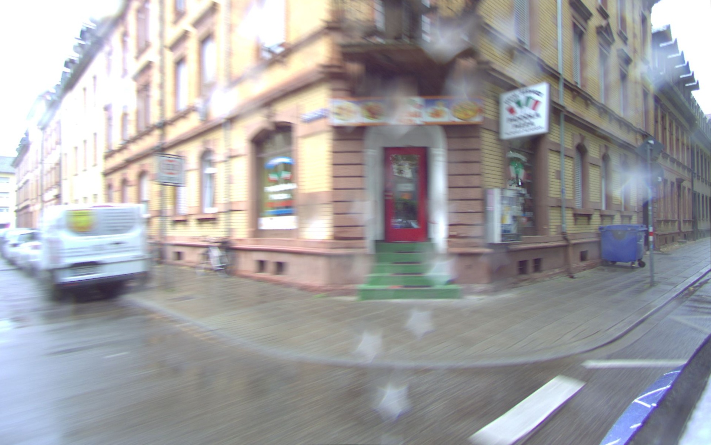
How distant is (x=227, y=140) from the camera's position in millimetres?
10016

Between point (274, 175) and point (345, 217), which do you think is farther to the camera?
point (274, 175)

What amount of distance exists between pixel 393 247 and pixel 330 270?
1.45 m

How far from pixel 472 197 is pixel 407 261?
171 centimetres

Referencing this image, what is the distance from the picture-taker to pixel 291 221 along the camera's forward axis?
8485 mm

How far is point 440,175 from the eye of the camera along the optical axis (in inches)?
286

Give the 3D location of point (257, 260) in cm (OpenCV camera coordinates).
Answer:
(-228, 101, 905)

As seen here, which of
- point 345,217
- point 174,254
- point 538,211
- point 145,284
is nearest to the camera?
point 345,217

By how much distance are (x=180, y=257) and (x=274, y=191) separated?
5532 millimetres

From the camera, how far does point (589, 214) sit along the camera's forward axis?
36.5 feet

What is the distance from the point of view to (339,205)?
23.2 feet

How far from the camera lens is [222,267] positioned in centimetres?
986

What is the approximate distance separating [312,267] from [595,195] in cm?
957

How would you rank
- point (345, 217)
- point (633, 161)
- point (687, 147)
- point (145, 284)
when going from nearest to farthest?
point (345, 217), point (145, 284), point (633, 161), point (687, 147)

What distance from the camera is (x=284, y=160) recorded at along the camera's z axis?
33.0 ft

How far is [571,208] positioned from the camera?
33.4ft

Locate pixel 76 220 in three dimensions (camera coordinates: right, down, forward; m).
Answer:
(-5.58, 0.04, 7.48)

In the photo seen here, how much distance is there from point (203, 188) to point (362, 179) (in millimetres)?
6647

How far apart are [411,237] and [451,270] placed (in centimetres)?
125

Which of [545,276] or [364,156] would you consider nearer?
[364,156]

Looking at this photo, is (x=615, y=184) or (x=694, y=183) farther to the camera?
(x=694, y=183)

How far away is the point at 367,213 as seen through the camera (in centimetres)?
718

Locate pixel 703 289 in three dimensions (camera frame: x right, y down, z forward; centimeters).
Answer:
(752, 146, 785)
